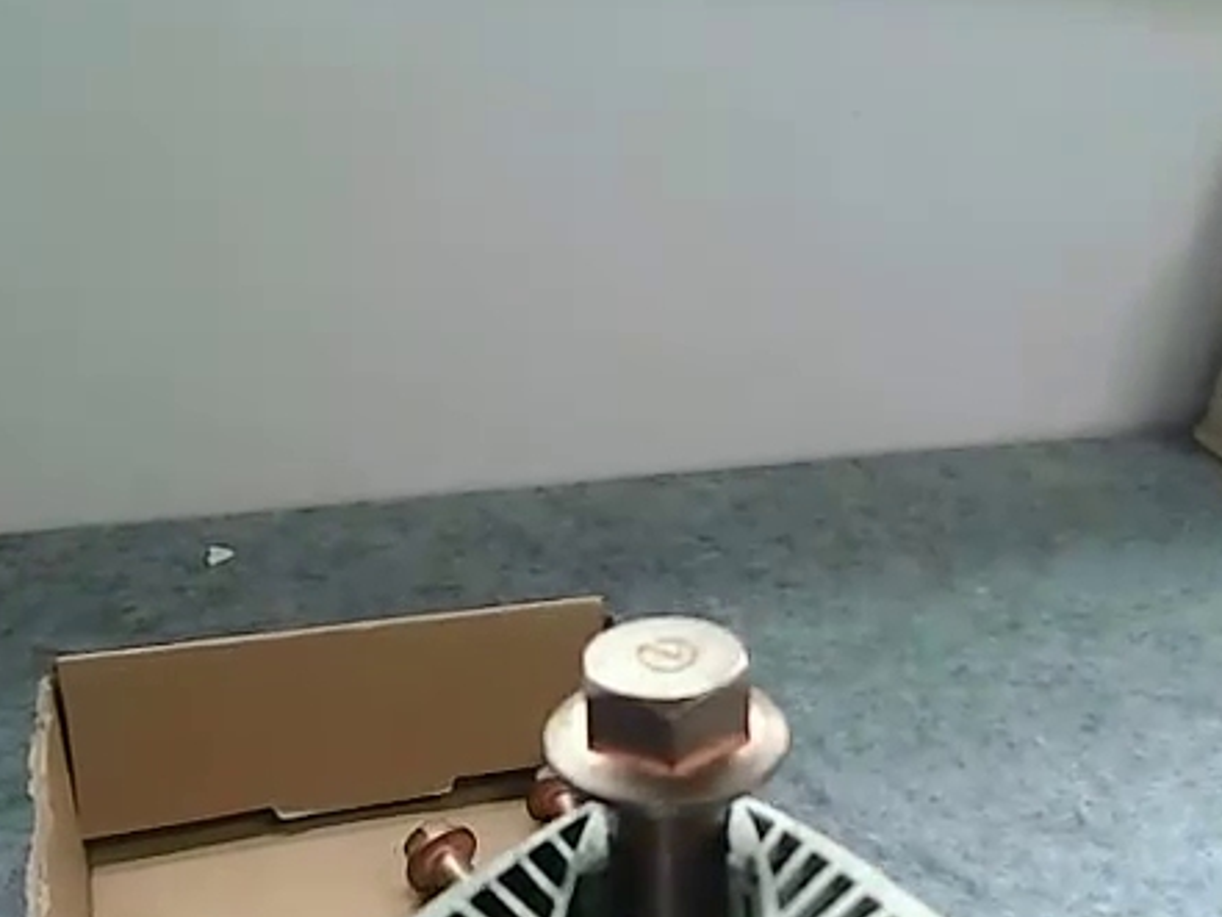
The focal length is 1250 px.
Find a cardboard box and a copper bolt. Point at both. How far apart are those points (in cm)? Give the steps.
Cardboard box: pixel (228, 788), depth ≈ 33.9 cm
Copper bolt: pixel (439, 849), depth ≈ 33.0 cm
Offset in the image plane ≈ 6.1 cm
Depth offset = 33.9 - 33.0 = 0.9 cm
Straight-line distance = sqrt(offset in the image plane^2 + depth offset^2) = sqrt(6.1^2 + 0.9^2) = 6.2 cm
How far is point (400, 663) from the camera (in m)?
0.348
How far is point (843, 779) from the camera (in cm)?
40.2
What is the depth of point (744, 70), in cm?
47.0
